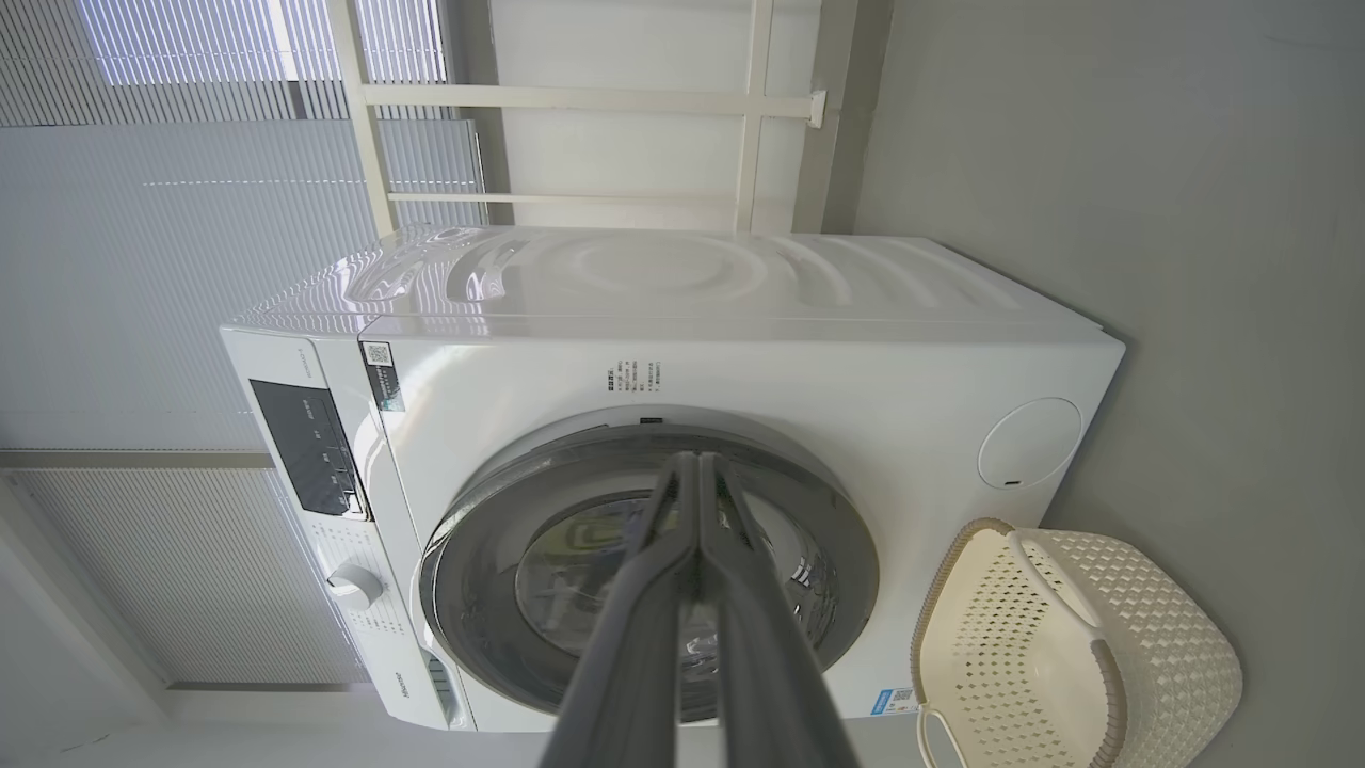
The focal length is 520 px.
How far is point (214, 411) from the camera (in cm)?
137.3
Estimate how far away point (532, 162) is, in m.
1.14
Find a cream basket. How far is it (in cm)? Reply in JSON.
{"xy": [1078, 673], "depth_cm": 54.2}
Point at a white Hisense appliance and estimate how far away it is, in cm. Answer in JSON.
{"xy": [485, 374], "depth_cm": 42.8}
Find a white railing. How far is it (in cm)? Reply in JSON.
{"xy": [751, 105], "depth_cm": 107.4}
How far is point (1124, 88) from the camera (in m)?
0.47
